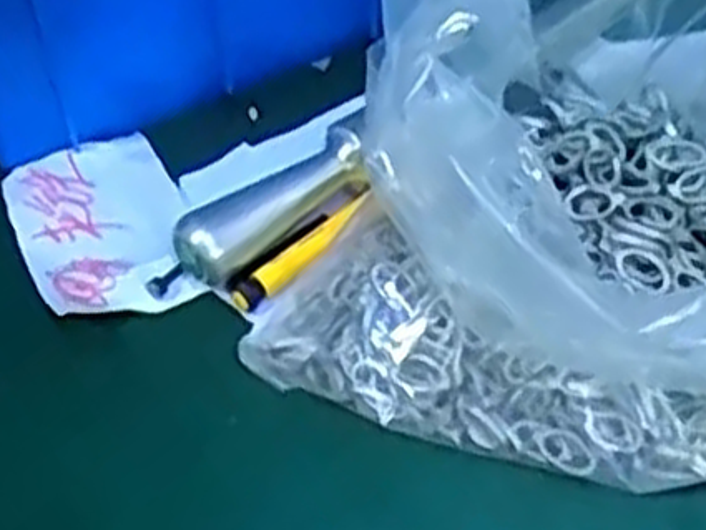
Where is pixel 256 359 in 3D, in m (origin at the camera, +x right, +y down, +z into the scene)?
(-0.027, 0.026, 0.329)

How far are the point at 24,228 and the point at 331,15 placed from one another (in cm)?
12.3

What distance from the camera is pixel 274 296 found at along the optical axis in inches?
13.44

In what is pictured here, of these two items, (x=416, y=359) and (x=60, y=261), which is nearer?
(x=416, y=359)

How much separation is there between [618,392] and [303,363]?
0.273ft

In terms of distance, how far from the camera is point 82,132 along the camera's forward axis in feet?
1.258

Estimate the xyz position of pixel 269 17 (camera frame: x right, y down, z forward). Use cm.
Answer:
(-2.7, -7.9, 38.8)

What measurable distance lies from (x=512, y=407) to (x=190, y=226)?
0.344 ft

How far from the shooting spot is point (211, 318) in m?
0.345

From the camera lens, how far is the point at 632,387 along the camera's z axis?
30.2 cm

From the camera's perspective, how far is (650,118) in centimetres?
35.6

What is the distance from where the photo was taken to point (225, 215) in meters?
0.348

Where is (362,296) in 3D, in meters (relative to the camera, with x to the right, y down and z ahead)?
(0.002, 0.009, 0.326)

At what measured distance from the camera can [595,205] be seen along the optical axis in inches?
12.86

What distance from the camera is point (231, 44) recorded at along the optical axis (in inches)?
15.29

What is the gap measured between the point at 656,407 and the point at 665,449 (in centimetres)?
1.1

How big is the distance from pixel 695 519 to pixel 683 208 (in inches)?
3.37

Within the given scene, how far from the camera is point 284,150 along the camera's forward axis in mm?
375

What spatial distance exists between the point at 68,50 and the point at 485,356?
0.506ft
